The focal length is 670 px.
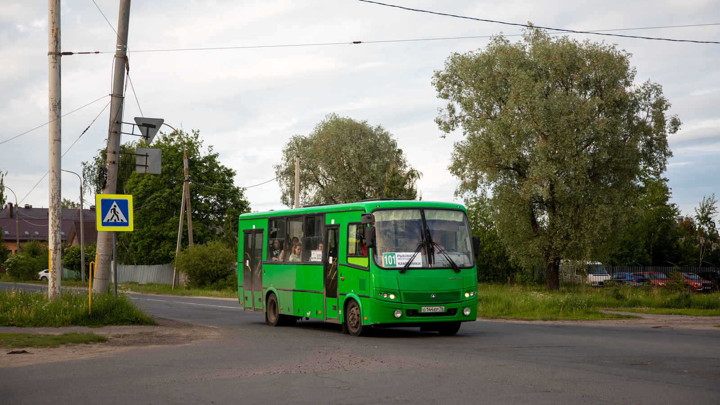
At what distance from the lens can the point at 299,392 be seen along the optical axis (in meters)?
7.50

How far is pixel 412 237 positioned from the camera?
1378 cm

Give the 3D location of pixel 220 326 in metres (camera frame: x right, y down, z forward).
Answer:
(-3.57, 3.17, 17.16)

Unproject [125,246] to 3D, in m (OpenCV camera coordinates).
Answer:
(-25.45, 4.77, 73.00)

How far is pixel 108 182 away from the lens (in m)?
16.4

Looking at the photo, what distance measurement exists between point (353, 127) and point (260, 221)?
40003 millimetres

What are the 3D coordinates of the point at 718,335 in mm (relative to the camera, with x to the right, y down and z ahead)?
(7731, 2878, 14492)

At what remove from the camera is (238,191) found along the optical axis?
62969 millimetres

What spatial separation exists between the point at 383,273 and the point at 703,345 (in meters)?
6.02

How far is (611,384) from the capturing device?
7.95 meters

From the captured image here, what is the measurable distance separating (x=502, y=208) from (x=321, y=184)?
24.2 metres

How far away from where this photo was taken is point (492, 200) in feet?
121

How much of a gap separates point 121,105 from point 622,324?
14.1 metres

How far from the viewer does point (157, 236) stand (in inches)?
2381

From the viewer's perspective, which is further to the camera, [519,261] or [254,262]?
[519,261]

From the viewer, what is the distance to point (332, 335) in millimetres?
14602

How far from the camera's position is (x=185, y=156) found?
3819cm

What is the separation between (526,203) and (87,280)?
40.3 meters

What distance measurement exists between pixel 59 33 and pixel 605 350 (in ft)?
44.8

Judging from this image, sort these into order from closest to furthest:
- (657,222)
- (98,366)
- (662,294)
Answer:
(98,366) < (662,294) < (657,222)

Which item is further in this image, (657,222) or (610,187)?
(657,222)

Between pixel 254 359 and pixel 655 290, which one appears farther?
pixel 655 290

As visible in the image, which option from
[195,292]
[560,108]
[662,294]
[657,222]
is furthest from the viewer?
[657,222]
